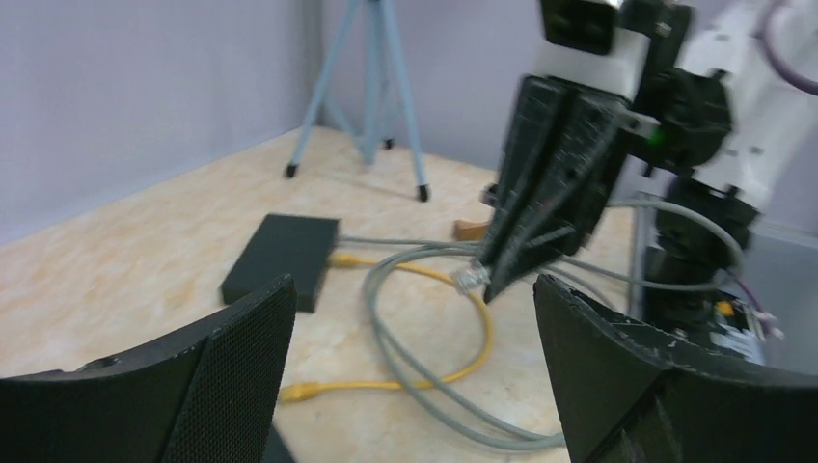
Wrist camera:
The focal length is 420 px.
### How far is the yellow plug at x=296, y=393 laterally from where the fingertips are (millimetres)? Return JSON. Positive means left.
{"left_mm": 101}

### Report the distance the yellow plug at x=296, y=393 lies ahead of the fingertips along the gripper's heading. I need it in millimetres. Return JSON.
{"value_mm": 40}

